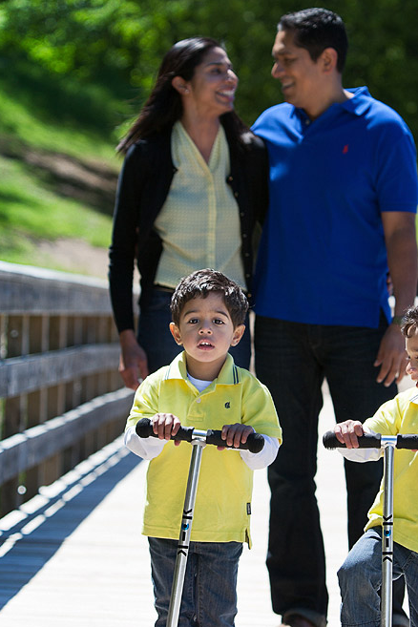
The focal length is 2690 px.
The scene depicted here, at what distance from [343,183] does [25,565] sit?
8.72 ft

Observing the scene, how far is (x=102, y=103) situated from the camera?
64.5 meters

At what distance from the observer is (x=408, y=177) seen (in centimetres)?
807

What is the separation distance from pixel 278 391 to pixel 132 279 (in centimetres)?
60

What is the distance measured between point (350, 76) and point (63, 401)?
26963 mm

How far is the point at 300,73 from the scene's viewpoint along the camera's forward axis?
827 cm

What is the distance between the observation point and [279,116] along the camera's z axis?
8.55 meters

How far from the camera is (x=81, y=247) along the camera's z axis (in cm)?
4363

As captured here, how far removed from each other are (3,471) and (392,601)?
500 cm

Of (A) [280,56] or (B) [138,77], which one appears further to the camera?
(B) [138,77]

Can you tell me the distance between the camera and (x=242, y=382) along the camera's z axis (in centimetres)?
643

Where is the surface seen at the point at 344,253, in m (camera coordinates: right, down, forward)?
(0.41, -0.18, 8.14)

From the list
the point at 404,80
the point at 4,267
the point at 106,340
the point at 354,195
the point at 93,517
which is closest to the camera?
the point at 354,195

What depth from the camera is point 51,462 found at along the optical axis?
14064mm

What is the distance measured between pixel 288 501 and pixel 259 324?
56cm

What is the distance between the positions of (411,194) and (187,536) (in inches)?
91.6

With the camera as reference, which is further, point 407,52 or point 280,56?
point 407,52

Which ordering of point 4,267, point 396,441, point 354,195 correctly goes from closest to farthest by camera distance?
point 396,441
point 354,195
point 4,267

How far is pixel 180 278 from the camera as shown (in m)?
7.88

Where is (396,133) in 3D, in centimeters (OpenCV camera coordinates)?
(56, -54, 809)

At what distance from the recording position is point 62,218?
4622 centimetres

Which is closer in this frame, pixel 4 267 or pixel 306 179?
pixel 306 179

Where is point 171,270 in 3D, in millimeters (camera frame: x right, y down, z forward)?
(-111, -127, 7953)
